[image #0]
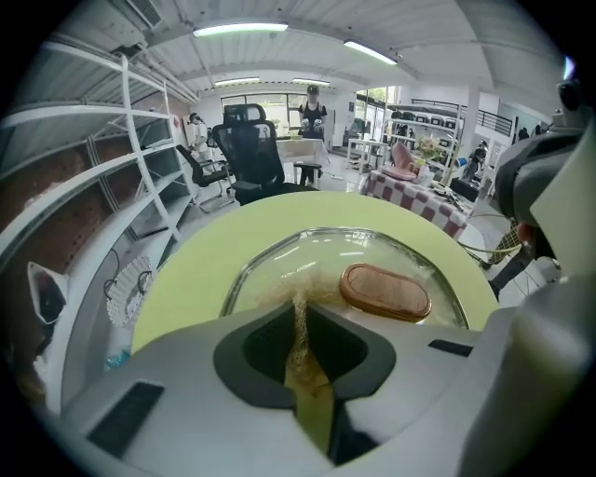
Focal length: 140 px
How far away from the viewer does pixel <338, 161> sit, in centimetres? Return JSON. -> {"estimate_cm": 413.0}
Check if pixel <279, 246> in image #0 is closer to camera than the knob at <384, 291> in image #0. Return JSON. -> {"estimate": false}
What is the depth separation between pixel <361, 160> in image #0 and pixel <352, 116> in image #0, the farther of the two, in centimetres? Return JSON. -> {"estimate_cm": 101.2}
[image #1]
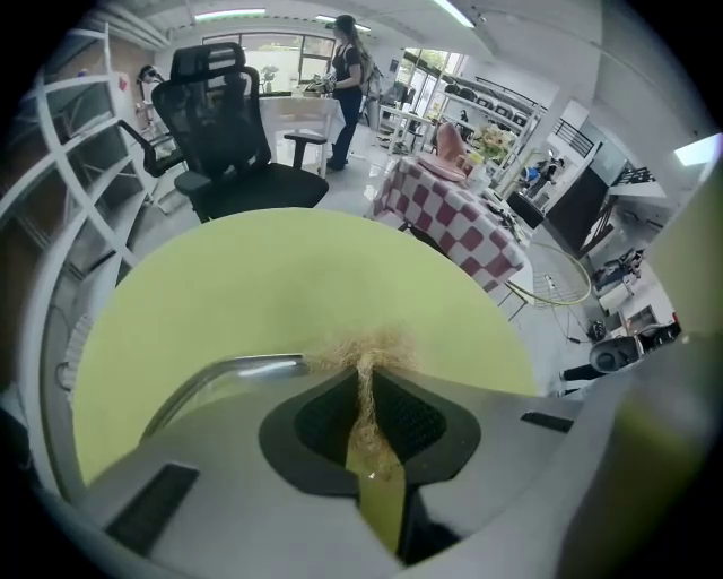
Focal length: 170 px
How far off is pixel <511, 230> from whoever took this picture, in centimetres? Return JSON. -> {"estimate_cm": 53.3}
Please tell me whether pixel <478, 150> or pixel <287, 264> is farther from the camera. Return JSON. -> {"estimate": "pixel <478, 150>"}
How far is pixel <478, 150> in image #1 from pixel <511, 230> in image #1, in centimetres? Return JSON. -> {"estimate_cm": 35.9}
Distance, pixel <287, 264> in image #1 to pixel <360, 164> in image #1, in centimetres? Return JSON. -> {"estimate_cm": 259.1}
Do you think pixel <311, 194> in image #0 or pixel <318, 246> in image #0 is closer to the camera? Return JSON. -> {"estimate": "pixel <318, 246> in image #0"}
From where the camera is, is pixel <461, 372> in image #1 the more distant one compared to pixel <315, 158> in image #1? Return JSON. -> {"estimate": false}
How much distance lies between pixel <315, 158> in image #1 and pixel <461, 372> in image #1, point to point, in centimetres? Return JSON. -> {"estimate_cm": 259.3}
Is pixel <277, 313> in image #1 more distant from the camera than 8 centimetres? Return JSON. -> {"estimate": true}
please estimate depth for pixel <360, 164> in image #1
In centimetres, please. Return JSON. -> {"estimate_cm": 213.8}
